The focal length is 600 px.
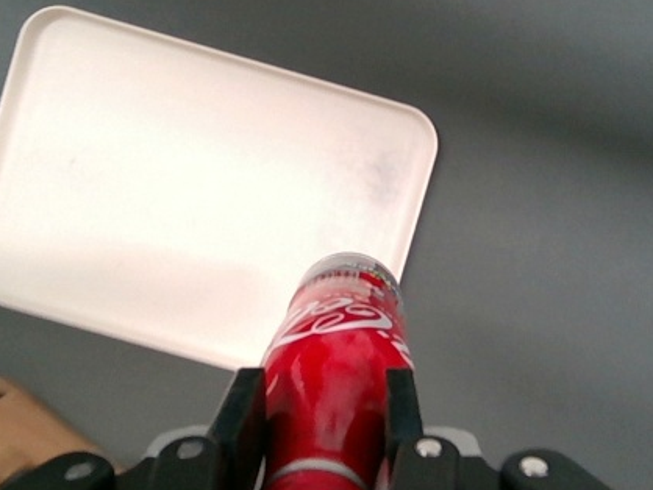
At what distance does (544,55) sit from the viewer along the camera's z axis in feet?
1.75

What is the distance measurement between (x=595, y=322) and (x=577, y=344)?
0.03 meters

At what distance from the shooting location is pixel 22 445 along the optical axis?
1.650ft

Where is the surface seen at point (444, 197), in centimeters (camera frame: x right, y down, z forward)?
(10.8, -4.4, 54.4)

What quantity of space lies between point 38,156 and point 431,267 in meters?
0.37

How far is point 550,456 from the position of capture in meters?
0.10

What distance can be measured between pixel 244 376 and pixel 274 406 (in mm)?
10

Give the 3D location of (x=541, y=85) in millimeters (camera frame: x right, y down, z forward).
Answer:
(198, -147, 535)

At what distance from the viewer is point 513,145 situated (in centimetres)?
54.0

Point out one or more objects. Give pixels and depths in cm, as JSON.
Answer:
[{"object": "tray", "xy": [97, 133], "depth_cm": 54.0}, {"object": "coke bottle", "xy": [341, 367], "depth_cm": 14.9}]

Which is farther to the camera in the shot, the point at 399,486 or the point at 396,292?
the point at 396,292

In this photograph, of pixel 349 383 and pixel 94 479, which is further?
pixel 349 383

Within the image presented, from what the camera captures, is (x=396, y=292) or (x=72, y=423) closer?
(x=396, y=292)

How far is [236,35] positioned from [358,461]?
0.47 m

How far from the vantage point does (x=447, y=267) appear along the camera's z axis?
0.55 m

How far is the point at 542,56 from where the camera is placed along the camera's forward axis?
1.747ft

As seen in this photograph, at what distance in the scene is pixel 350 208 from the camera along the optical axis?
544 millimetres

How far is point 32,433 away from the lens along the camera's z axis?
52.4 cm
